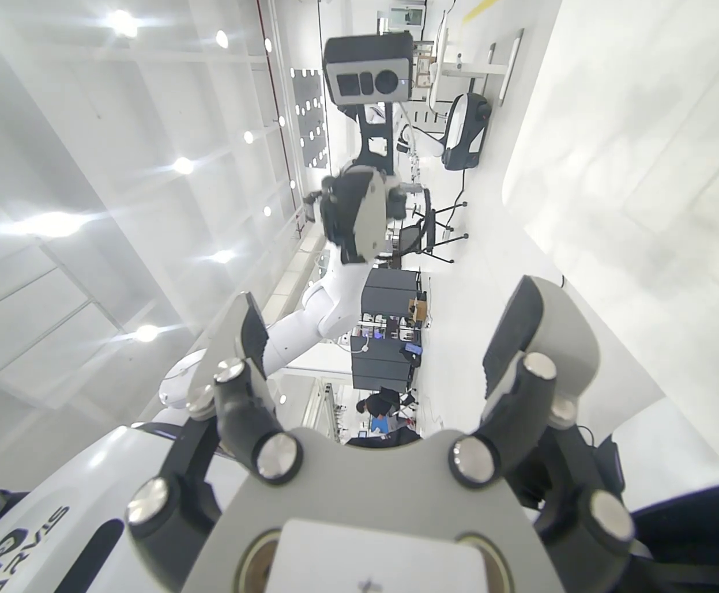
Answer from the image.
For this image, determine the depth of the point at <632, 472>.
Around 50.1 centimeters.
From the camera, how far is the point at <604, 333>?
About 95.0 centimeters from the camera.
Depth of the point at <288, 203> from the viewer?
Its depth is about 661.1 centimeters.
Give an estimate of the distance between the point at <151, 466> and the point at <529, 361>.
It comes to 46.9 centimeters.
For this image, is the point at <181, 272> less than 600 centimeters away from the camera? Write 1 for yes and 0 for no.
1
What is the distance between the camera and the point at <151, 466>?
Looks like 36.5 centimeters.
